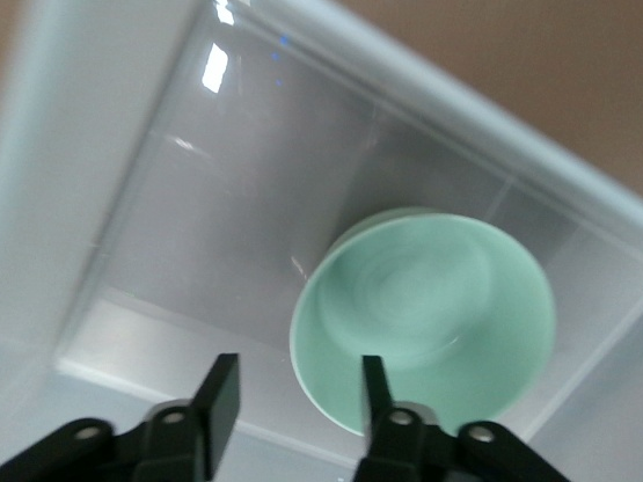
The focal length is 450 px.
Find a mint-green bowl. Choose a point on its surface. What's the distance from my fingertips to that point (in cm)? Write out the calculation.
Where the fingertips would meet: at (299, 378), depth ~ 16.4 cm
Mint-green bowl: at (429, 320), depth ~ 25.0 cm
Forward = object depth - fingertip depth = 25.0 - 16.4 = 8.6 cm
Right of the fingertips ~ 6.7 cm
Down from the fingertips ~ 0.0 cm
Total distance = sqrt(forward**2 + right**2 + down**2) = sqrt(8.6**2 + 6.7**2 + 0.0**2) = 10.9 cm
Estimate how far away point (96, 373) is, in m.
0.262
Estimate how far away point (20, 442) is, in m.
0.275
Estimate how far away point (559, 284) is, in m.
0.258
